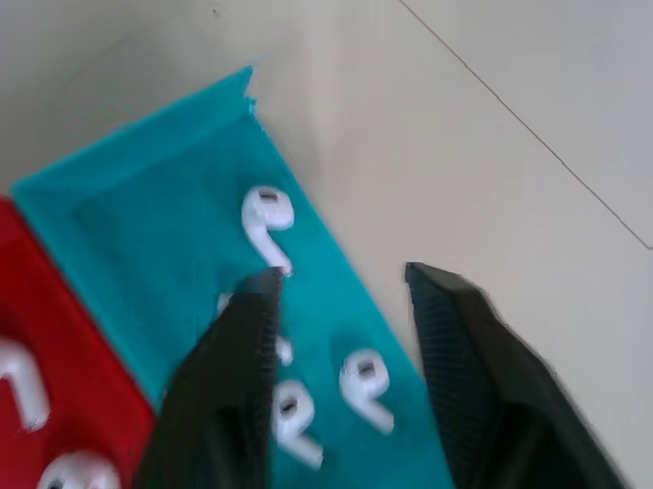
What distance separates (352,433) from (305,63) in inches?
6.41

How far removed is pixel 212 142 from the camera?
167 millimetres

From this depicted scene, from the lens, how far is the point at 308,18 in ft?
0.61

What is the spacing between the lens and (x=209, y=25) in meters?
0.17

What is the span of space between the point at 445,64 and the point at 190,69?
0.404 ft

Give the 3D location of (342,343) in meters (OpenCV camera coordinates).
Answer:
(0.009, 0.044, 0.174)

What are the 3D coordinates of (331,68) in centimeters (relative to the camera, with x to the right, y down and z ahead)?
(0.4, -7.9, 18.6)

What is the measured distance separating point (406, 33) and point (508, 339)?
0.18 m

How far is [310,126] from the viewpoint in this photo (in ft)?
0.60

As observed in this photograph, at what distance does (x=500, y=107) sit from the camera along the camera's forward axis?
0.21 metres

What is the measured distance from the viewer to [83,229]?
0.15 m

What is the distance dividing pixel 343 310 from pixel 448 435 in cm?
10.1

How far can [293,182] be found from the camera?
17.4 cm

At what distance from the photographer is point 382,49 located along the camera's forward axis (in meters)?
0.19

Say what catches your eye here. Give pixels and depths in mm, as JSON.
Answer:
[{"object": "red tray", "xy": [60, 386], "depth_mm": 149}]
